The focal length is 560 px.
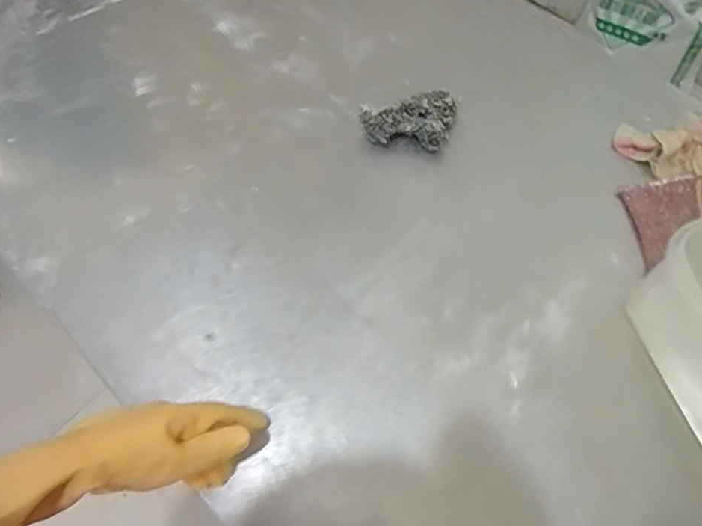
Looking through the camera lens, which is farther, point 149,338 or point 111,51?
point 111,51

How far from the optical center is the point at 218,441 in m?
0.481

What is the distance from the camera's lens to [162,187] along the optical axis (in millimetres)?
717

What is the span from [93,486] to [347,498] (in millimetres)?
245

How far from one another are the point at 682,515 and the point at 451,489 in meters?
0.211

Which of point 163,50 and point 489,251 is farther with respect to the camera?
point 163,50

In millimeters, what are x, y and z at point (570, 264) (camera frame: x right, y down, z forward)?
(258, 2, 648)

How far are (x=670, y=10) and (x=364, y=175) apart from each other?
967mm

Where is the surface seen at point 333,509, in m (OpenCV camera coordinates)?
(-0.018, 0.248, 0.559)

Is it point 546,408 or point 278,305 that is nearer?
point 546,408

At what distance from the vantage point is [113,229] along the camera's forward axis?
27.28 inches

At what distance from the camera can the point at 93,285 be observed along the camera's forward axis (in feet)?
2.146

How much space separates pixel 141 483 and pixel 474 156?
1.768 feet

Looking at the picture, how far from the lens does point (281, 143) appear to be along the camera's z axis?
74.0cm

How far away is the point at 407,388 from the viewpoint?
23.13 inches

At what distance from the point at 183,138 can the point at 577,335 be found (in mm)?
553

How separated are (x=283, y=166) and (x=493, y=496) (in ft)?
1.510

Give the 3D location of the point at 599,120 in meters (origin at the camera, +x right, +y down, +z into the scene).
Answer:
(0.328, -0.188, 0.732)

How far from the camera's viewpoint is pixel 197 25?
823 mm

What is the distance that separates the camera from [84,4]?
34.32 inches

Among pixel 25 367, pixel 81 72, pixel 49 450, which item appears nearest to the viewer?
pixel 49 450

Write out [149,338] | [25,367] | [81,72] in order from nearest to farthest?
[149,338] < [81,72] < [25,367]

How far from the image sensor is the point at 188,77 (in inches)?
31.11
